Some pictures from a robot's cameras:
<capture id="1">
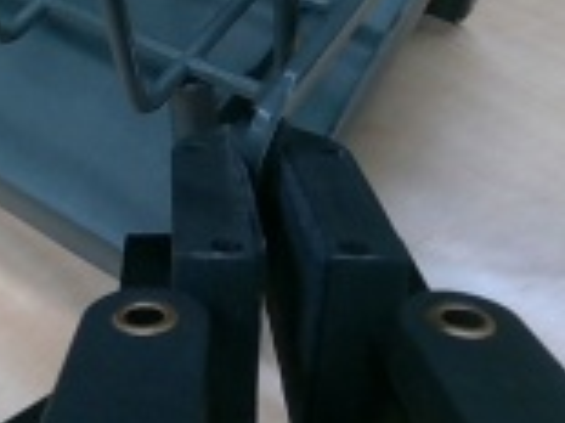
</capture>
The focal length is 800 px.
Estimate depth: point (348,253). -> 73 mm.
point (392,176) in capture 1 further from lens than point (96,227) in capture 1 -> Yes.
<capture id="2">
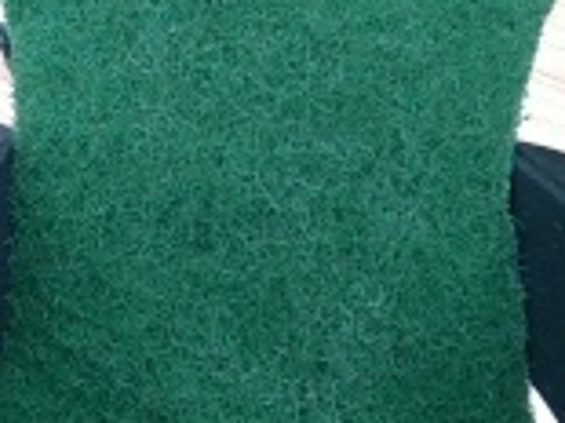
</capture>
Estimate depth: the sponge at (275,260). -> 82 mm.
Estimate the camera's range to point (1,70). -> 336 mm.
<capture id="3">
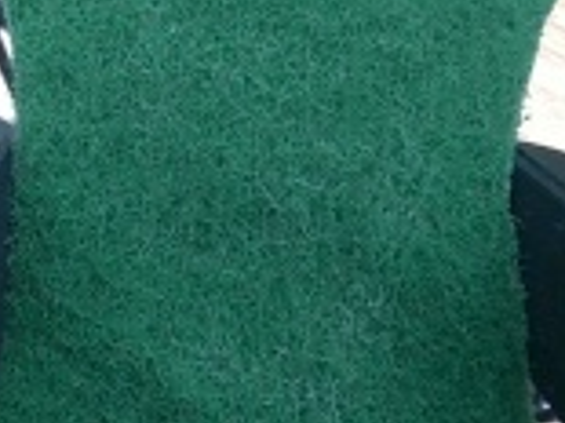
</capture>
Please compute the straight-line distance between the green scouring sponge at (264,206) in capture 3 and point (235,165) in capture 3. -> 5 mm.
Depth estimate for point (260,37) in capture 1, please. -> 137 mm.
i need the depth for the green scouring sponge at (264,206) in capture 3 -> 82 mm.
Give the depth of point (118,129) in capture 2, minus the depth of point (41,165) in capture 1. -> -44 mm.
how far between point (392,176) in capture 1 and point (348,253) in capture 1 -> 91 mm.
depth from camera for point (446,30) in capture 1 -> 178 mm.
